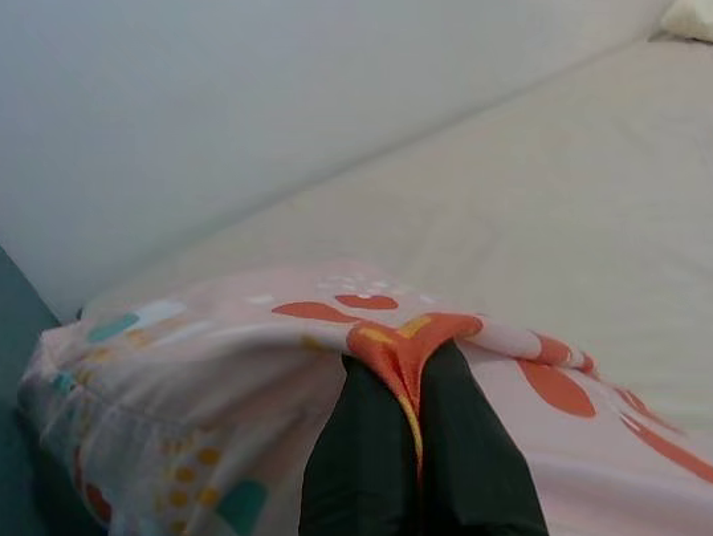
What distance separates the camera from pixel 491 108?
0.94 m

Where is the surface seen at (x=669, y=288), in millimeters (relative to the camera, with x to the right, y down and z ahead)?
(329, 21, 561)

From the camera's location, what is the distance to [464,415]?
75 millimetres

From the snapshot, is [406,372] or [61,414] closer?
[406,372]

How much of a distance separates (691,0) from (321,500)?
1.28 m

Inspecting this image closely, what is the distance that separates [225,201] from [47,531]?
50.4 cm

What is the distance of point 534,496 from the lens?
0.07 metres

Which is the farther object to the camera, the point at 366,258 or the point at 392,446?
the point at 366,258

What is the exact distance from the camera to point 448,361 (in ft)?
0.28

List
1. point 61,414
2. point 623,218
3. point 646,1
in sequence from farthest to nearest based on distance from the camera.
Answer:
point 646,1
point 623,218
point 61,414

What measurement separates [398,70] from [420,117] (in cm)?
9.1

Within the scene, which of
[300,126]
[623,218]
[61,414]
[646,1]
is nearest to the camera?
[61,414]

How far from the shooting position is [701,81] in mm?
894

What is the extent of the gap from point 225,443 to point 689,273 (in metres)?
0.58

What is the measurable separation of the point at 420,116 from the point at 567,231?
34.7 cm

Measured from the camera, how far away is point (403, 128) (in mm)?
885

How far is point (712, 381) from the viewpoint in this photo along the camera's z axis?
47.7cm

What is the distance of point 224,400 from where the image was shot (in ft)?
0.50

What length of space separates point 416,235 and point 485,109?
0.37 metres

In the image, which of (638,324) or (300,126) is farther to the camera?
(300,126)

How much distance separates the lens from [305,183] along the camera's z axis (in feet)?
2.78

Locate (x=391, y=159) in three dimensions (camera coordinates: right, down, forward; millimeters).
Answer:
(56, -173, 857)

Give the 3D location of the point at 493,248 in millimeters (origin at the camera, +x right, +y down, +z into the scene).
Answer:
(167, -24, 658)
